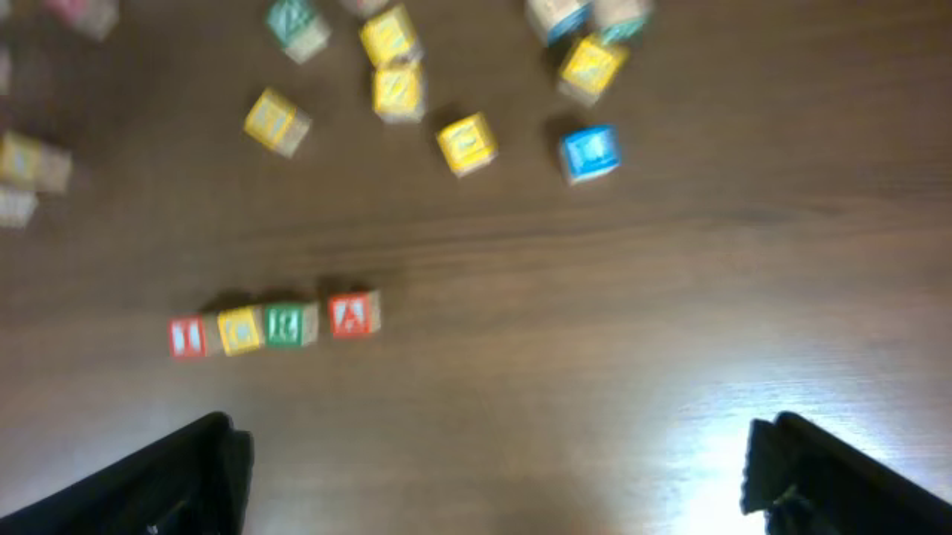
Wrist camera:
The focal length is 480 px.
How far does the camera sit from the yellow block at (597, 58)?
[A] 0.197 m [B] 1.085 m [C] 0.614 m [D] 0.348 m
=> [D] 0.348 m
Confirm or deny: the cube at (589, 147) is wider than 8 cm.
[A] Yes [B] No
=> [B] No
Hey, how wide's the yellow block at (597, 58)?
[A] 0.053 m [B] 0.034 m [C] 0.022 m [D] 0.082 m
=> [B] 0.034 m
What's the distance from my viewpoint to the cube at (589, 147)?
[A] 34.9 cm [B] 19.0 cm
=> [A] 34.9 cm
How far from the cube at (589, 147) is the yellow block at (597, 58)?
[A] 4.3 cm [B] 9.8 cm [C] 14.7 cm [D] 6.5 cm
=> [D] 6.5 cm
